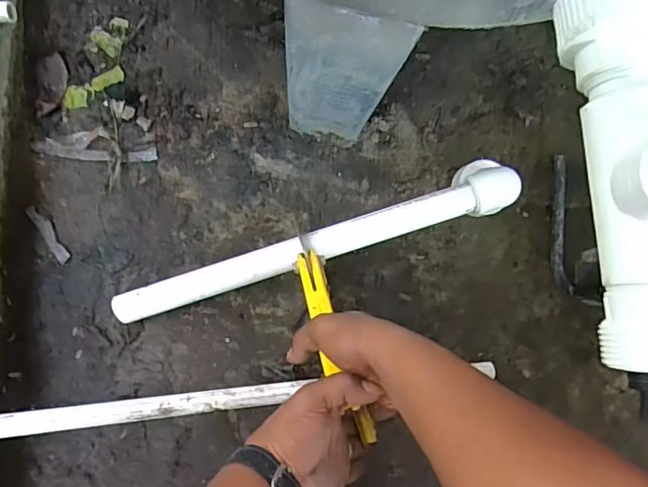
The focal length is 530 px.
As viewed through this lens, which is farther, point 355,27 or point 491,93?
point 491,93

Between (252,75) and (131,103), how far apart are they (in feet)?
0.467

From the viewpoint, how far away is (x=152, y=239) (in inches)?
23.79

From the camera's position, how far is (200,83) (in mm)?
628

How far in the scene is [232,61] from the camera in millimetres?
636

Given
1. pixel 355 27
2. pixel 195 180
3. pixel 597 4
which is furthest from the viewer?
pixel 195 180

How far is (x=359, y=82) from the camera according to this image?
51.7cm

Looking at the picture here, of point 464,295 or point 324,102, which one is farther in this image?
point 464,295

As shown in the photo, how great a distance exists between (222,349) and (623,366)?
0.434 metres

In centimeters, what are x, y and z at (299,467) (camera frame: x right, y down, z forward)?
(-1.8, 16.3, 39.0)

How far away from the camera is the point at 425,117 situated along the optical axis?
0.642 meters

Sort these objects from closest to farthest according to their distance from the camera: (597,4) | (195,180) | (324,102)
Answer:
(597,4) < (324,102) < (195,180)

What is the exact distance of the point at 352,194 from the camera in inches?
24.73

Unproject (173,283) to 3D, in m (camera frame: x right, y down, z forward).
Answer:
(-0.162, 0.043, 0.576)

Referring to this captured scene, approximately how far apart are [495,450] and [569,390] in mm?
366

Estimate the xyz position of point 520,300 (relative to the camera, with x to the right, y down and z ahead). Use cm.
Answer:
(23.0, 6.7, 62.6)

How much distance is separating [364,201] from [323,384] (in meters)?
0.275

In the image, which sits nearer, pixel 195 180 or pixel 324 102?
pixel 324 102

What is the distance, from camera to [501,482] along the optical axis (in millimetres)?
287

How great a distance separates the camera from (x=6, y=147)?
1.914 feet

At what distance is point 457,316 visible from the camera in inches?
24.55

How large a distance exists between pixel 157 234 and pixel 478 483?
0.436m

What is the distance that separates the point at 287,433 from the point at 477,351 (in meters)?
0.307
